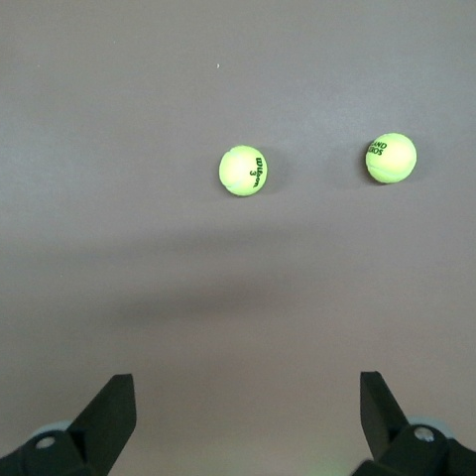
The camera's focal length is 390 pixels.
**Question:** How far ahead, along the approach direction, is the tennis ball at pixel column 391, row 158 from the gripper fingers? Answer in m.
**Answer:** Approx. 0.360 m

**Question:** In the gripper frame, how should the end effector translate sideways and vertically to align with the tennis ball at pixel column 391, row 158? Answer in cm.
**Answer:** 17.1 cm to the right, 12.7 cm up

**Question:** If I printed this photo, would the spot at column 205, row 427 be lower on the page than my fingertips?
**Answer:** Yes

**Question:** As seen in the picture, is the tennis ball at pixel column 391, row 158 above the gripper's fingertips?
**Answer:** Yes

